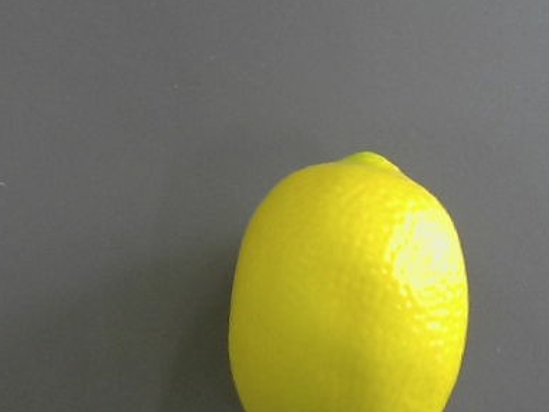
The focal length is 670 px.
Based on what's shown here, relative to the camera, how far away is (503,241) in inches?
9.09

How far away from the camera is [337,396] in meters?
0.161

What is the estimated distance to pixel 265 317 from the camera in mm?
168

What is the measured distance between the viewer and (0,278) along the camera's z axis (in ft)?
0.722

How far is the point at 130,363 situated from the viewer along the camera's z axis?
0.713 ft

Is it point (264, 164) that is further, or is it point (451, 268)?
point (264, 164)

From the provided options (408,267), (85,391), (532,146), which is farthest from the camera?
(532,146)

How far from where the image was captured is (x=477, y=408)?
0.723 ft

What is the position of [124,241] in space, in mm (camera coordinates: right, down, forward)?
(-50, 12, 224)

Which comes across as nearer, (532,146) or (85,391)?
(85,391)

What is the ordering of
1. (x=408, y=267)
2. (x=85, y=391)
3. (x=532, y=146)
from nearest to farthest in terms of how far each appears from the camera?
(x=408, y=267) < (x=85, y=391) < (x=532, y=146)

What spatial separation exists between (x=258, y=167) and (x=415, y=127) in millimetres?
58

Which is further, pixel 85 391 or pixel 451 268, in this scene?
pixel 85 391

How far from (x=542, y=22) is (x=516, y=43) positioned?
14mm

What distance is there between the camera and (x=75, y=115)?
231 millimetres

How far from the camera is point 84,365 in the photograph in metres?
0.216

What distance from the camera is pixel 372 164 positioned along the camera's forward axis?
189mm

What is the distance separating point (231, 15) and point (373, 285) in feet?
0.411

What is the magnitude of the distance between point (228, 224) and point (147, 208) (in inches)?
1.09

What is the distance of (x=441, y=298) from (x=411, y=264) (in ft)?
0.040

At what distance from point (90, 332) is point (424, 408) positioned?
0.359 feet

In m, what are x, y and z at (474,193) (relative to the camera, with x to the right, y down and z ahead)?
(0.070, -0.004, 0.233)

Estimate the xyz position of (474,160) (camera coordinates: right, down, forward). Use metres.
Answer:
(0.071, -0.016, 0.236)
